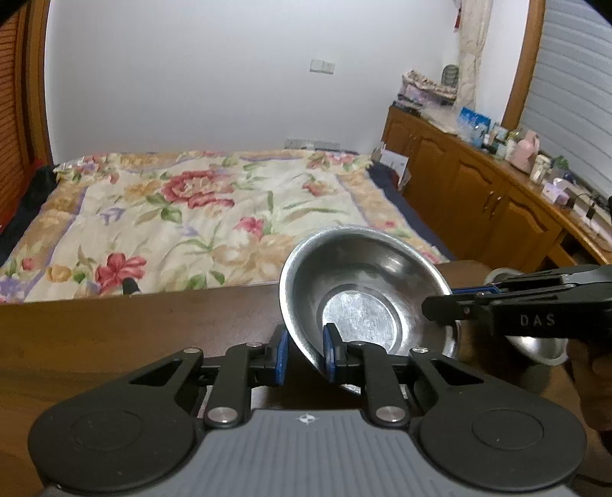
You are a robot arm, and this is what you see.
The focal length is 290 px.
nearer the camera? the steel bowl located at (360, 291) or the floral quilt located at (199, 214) The steel bowl
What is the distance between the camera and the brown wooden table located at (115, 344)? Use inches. 7.1 in
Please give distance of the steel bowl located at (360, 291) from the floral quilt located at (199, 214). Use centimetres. 67.9 cm
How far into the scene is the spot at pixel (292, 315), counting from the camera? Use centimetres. 15.2 cm
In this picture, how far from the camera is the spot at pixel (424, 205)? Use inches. 65.5 in
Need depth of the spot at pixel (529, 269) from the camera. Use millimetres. 979 mm
